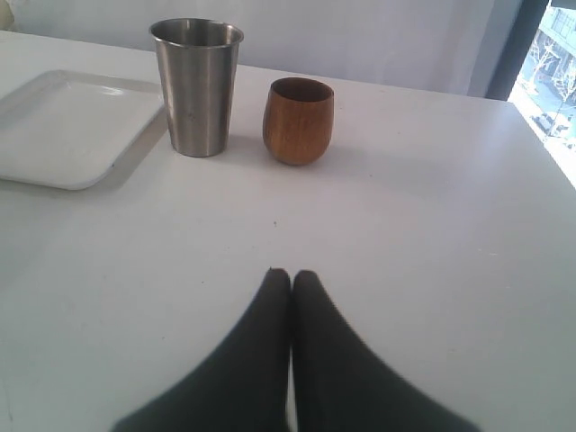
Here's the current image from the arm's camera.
Input: Please report the distance between the lens and the spot at (61, 22). [cm] Answer in JSON.
Output: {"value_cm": 77.1}
Input: Please report the distance between the lens and the spot at (53, 352). [cm] Answer in JSON.
Output: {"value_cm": 28.1}
Input: Please report the distance between the lens and the spot at (375, 66). [cm] Answer in JSON.
Output: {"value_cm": 74.7}
Input: Please report the distance between the lens and the spot at (291, 406). [cm] Answer in JSON.
Output: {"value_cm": 10.1}
